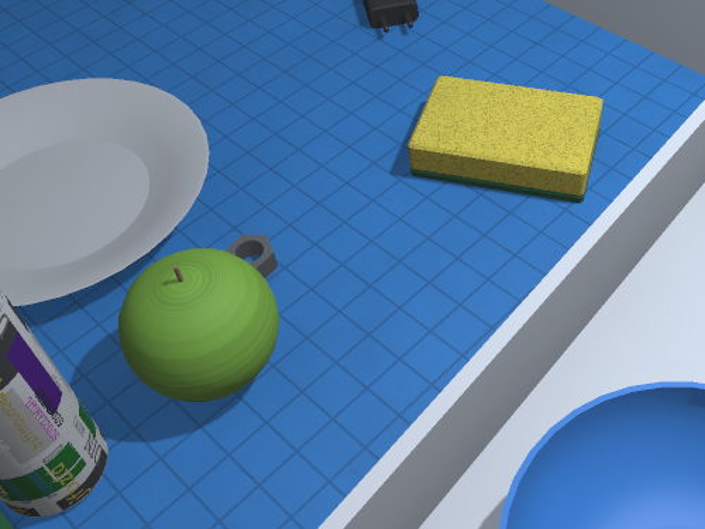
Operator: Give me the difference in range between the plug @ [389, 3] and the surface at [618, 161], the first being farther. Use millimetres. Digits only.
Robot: 110
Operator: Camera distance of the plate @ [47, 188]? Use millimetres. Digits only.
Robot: 591
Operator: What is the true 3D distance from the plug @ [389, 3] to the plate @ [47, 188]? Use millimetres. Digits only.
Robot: 282
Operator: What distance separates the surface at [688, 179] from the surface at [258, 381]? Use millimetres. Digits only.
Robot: 274
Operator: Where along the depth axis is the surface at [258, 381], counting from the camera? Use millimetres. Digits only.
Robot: 477
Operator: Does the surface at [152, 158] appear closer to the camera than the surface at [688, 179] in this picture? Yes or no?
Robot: no
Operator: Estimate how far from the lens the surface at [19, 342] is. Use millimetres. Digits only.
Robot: 372
